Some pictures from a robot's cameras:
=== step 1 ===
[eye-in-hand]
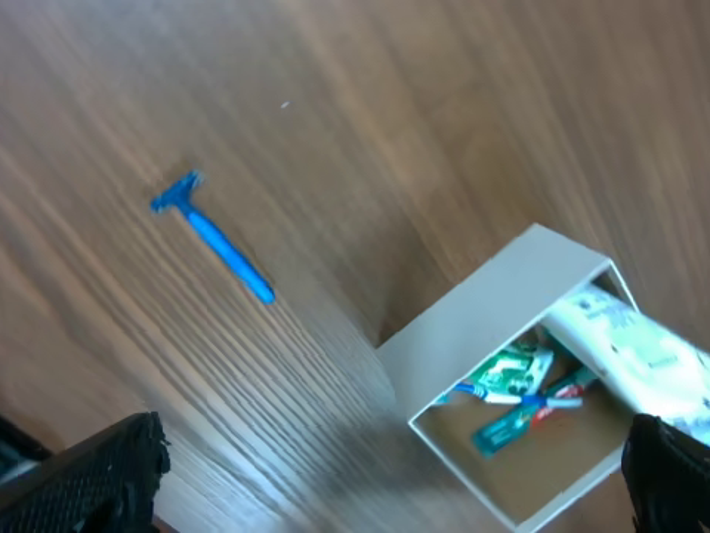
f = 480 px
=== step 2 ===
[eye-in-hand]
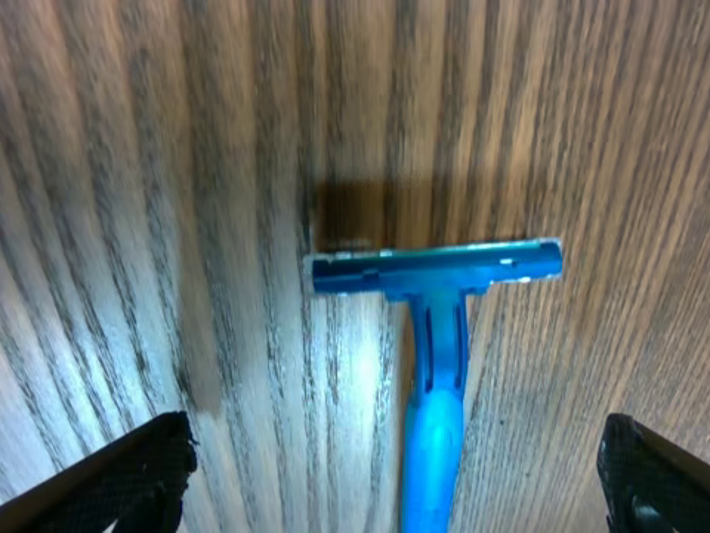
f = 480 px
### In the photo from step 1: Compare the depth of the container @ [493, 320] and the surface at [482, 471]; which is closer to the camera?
the container @ [493, 320]

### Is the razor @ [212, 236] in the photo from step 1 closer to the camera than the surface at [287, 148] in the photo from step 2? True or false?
false

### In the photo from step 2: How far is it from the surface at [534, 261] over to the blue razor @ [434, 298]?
~0.7 inches

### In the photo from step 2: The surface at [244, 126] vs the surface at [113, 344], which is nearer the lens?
the surface at [244, 126]

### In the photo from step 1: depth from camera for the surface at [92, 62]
~12.8 inches

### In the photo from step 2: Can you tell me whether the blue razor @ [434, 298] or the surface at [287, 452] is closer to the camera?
the blue razor @ [434, 298]

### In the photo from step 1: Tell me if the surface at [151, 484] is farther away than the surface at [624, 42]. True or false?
false

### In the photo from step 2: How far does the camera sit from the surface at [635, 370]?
~4.2 inches

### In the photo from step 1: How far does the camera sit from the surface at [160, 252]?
~14.7 inches

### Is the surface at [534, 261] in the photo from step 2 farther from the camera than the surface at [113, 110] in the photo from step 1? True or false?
false

